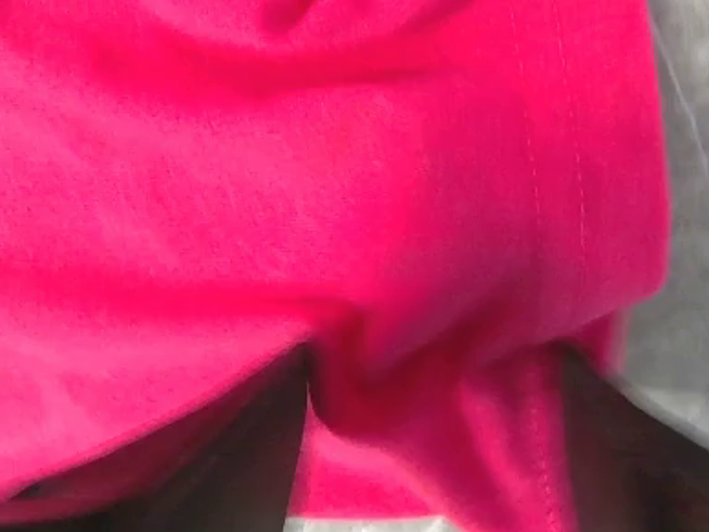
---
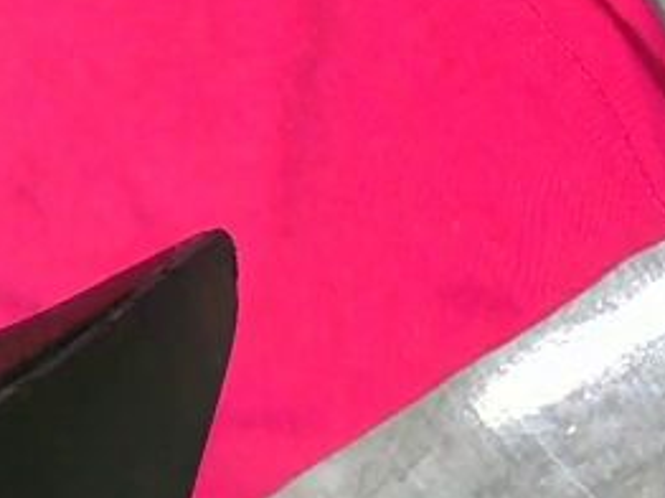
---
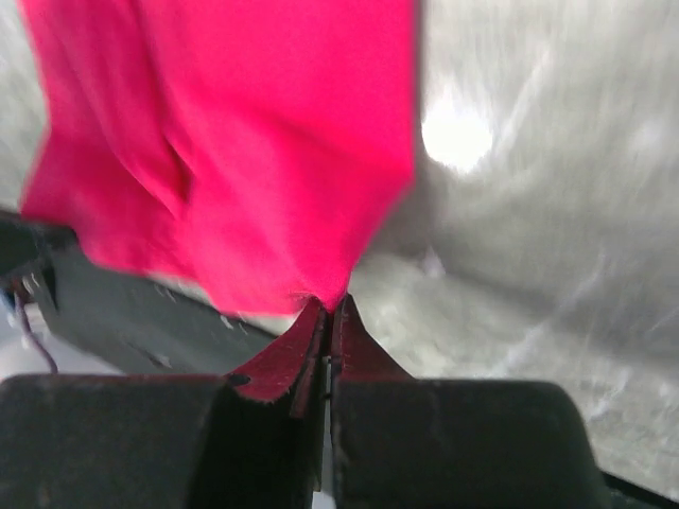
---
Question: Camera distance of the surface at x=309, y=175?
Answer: Approximately 0.155 meters

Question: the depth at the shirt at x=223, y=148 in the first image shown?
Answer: Approximately 0.139 meters

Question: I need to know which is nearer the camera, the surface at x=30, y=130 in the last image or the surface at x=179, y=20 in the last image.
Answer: The surface at x=179, y=20 in the last image

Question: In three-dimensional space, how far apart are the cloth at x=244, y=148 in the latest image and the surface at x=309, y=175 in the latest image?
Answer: Approximately 0.031 meters

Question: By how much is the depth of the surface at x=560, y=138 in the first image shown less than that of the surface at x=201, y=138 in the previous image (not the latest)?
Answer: 0.166 meters

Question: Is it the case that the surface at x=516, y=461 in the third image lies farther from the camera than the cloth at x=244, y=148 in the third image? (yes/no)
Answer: No

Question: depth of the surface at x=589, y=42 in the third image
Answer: Approximately 0.109 meters

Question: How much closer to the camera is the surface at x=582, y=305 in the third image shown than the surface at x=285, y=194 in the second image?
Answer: 0.136 meters

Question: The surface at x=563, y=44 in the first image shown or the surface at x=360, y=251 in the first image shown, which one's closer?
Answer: The surface at x=563, y=44 in the first image shown

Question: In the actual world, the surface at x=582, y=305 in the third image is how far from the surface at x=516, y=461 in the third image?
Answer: Approximately 0.130 meters

